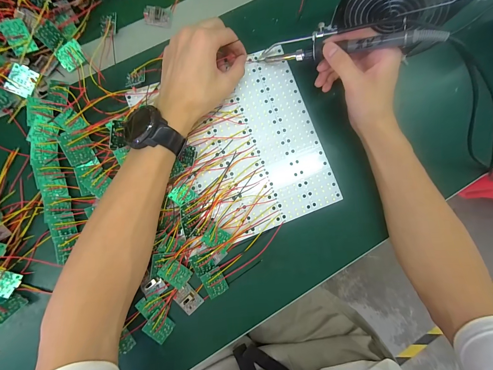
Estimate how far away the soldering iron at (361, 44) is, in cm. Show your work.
Edges: (266, 56), (446, 40)
Physical size parallel to the image plane ≈ 22.4 cm
Size in the image = sqrt((446 - 266)^2 + (56 - 40)^2) = 181 px
Focal length ≈ 240 px
Depth = focal length * physical size / size in the image = 240 * 22.4 / 181 = 29.7 cm
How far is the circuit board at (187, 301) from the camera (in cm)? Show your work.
Edges: (179, 289), (197, 308)
Physical size parallel to the image plane ≈ 3.3 cm
Size in the image = sqrt((197 - 179)^2 + (308 - 289)^2) = 26 px
Depth = focal length * physical size / size in the image = 240 * 3.3 / 26 = 30.5 cm
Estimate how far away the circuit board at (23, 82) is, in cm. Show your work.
Edges: (28, 66), (15, 94)
Physical size parallel to the image plane ≈ 3.8 cm
Size in the image = sqrt((28 - 15)^2 + (94 - 66)^2) = 31 px
Depth = focal length * physical size / size in the image = 240 * 3.8 / 31 = 29.4 cm
